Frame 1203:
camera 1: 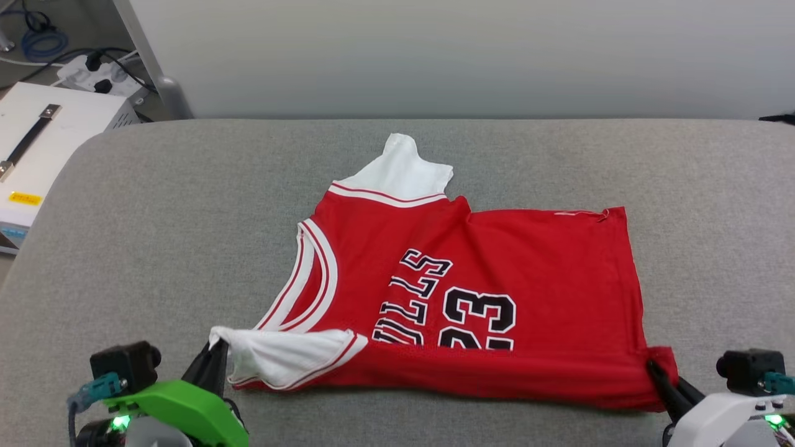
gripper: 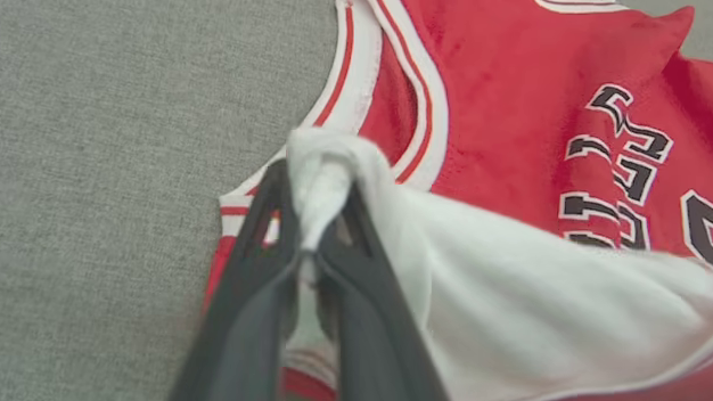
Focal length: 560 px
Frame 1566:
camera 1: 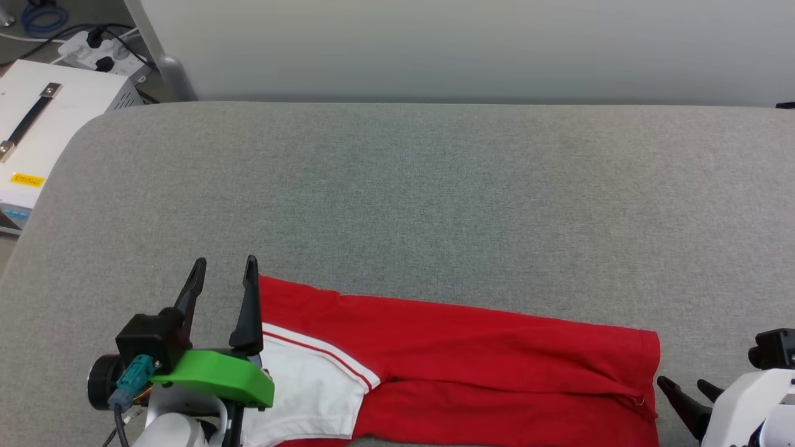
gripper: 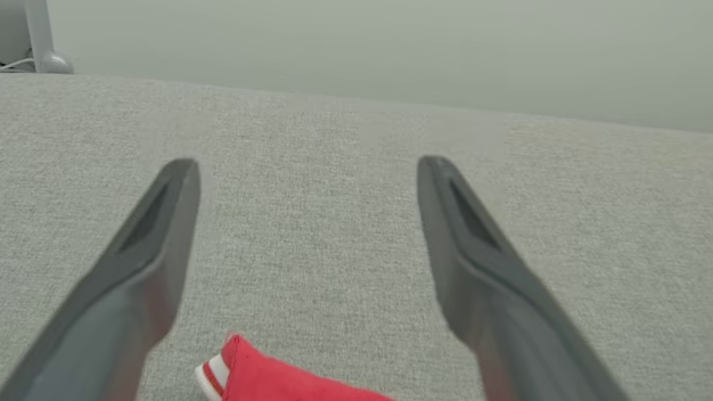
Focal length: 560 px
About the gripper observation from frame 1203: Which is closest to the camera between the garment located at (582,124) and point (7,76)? point (7,76)
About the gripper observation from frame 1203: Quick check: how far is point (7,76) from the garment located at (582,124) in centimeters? approx. 26.4 cm
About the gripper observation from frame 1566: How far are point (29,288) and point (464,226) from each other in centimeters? approx. 24.4 cm
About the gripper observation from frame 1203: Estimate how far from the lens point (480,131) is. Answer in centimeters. approx. 27.1 cm
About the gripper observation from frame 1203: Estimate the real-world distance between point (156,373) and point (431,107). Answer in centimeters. approx. 16.3 cm
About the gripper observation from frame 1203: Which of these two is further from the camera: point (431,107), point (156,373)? point (431,107)
